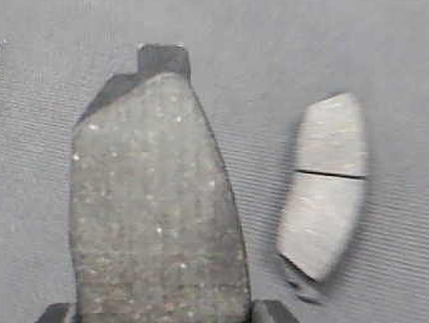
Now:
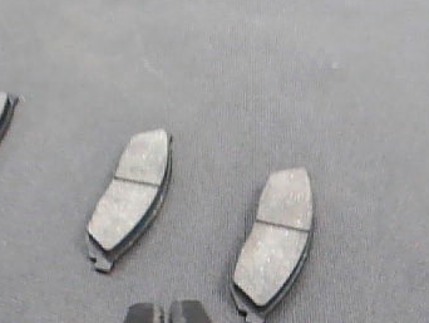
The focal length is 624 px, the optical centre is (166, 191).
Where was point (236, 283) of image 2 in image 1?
[284, 253]
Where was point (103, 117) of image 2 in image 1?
[101, 53]
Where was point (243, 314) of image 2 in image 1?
[296, 287]
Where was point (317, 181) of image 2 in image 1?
[366, 103]
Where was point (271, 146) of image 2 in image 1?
[305, 64]
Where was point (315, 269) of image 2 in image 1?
[375, 220]
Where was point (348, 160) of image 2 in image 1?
[401, 70]
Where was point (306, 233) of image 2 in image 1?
[361, 179]
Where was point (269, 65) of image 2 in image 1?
out of view
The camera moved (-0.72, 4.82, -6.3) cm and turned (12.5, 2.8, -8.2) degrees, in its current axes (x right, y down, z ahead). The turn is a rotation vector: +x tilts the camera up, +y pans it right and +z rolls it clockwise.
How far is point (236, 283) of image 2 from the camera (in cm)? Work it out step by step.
Same point in image 1: (284, 253)
Lens distortion: small
Corrected for the turn = (284, 253) rotated by (-12.5, -2.8, 8.2) degrees = (237, 409)
Shift in y = 409 − 283 = 126 px
Pixels from centre = 409 − 191 = 218 px
Depth = (focal length × move down − pixels from centre × move ahead) ÷ shift = (624 × 4.82 − 218 × (-6.3)) ÷ 126 = (3007.68 − (-1373.4)) ÷ 126 = 4381.08 ÷ 126 = 34.8 cm
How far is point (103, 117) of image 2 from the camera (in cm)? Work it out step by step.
Same point in image 1: (101, 53)
Lens distortion: small
Corrected for the turn = (101, 53) rotated by (-12.5, -2.8, 8.2) degrees = (82, 181)
Shift in y = 181 − 117 = 64 px
Pixels from centre = 181 − 191 = -10 px
Depth = (focal length × move down − pixels from centre × move ahead) ÷ shift = (624 × 4.82 − (-10) × (-6.3)) ÷ 64 = (3007.68 − 63) ÷ 64 = 2944.68 ÷ 64 = 46.0 cm
